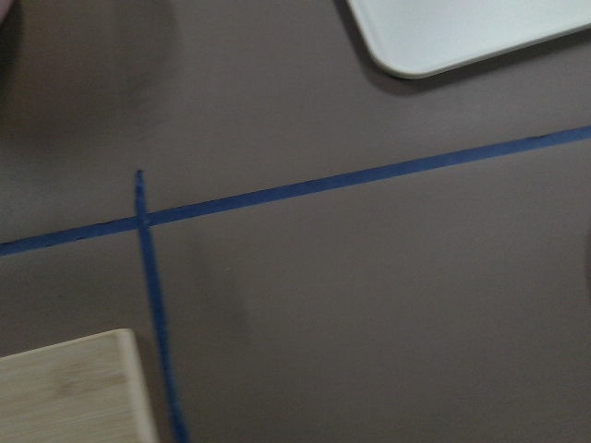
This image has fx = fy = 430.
measured depth of the surface at <431, 338> (cm) = 29.4
Euclidean the surface at <431, 338>–the surface at <578, 275> (cm) = 11.5
distance between the surface at <120, 234> and the surface at <201, 387> (cm) = 12.4
distance from camera to the surface at <201, 387> (cm) = 29.0
lens-to-surface at <217, 53> distance (cm) = 34.5
the surface at <578, 275> depth (cm) = 30.2
distance from the surface at <360, 244> to the surface at <343, 293> (cm) = 3.8
